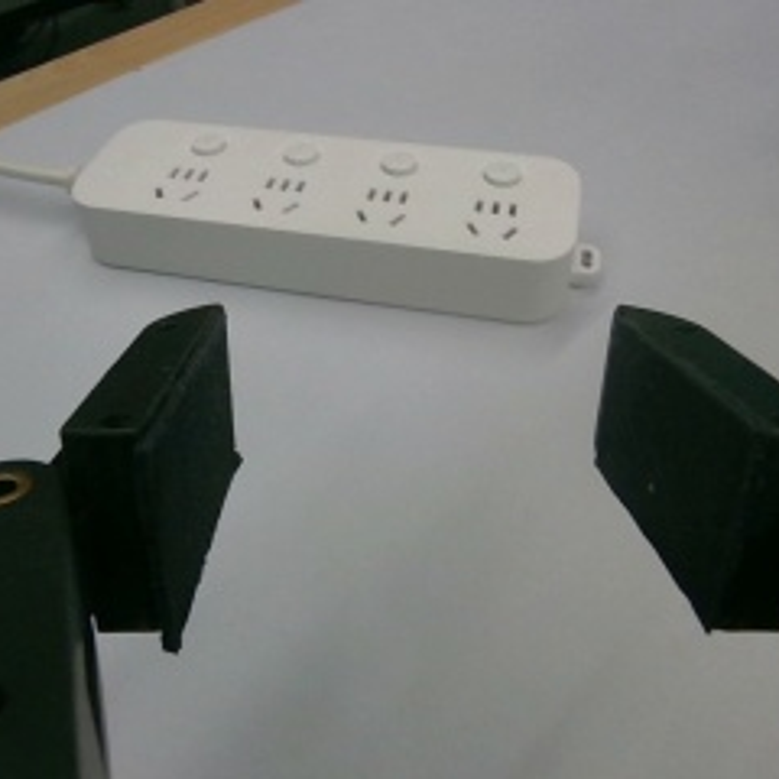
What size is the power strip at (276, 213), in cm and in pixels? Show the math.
Real size: about 20.1 cm
Opposite edges: (72, 193), (576, 243)
Apparent size = sqrt((576 - 72)^2 + (243 - 193)^2) = 506 px
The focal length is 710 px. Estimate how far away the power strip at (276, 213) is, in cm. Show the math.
Depth = focal length * real size / apparent size = 710 * 20.1 / 506 = 28.2 cm
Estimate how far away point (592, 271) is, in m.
0.279
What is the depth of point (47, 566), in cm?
6.3
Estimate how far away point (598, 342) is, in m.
0.265
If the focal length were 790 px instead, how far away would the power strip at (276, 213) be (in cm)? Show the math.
Depth = focal length * real size / apparent size = 790 * 20.1 / 506 = 31.4 cm
